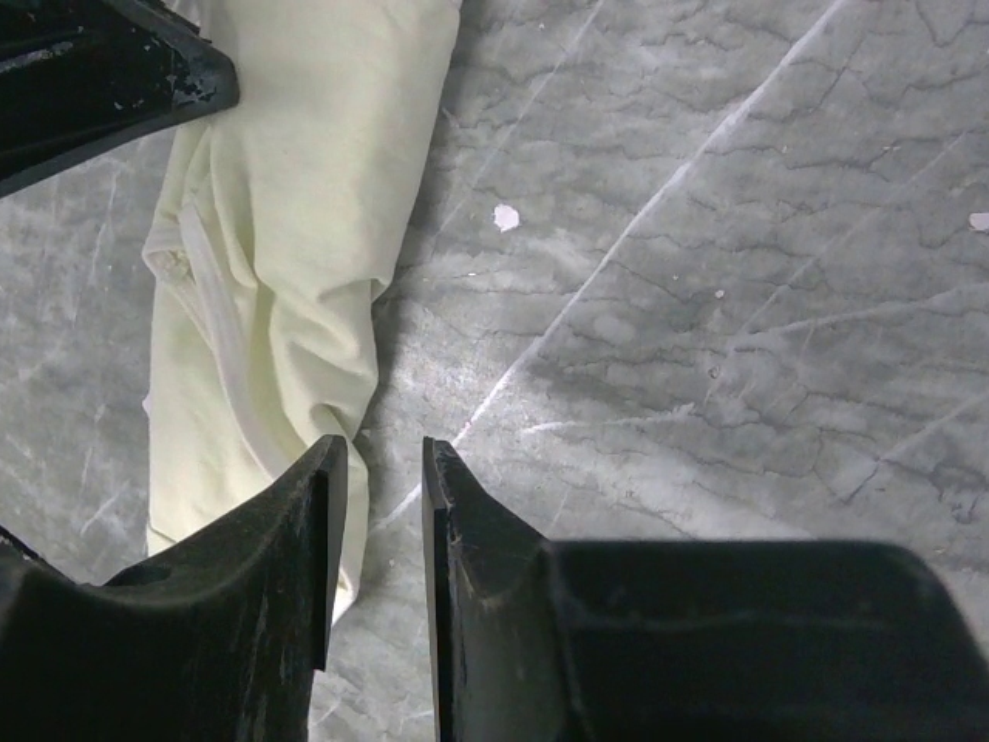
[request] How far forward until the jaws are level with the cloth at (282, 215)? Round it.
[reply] That'd be 7 cm.
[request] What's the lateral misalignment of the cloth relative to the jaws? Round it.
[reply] It's 3 cm to the left.
